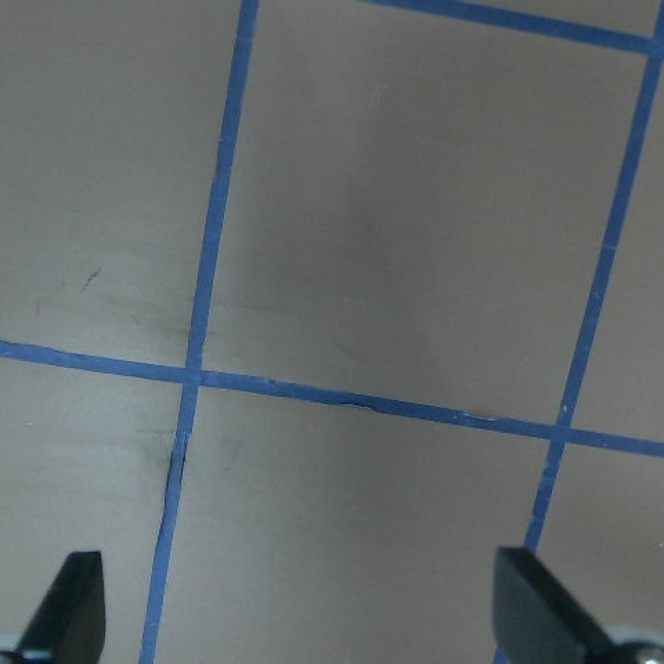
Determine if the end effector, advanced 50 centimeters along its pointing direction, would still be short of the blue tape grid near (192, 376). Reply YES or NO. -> NO
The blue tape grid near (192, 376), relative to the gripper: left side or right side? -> For the blue tape grid near (192, 376), it's left.
